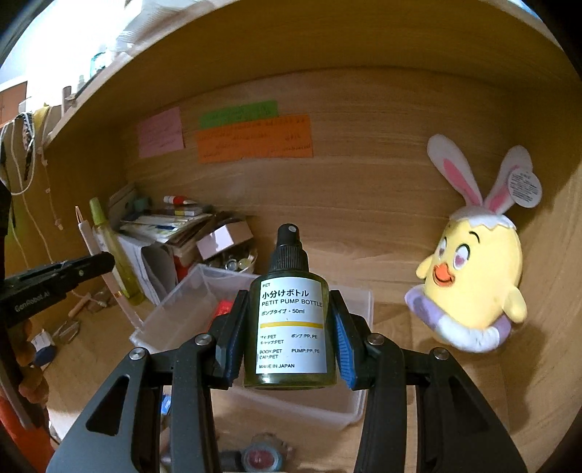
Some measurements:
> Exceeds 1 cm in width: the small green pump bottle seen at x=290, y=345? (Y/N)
Y
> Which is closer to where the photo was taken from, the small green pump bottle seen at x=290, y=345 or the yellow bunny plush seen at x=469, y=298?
small green pump bottle
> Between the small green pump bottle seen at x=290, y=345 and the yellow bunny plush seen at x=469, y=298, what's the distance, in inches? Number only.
8.7
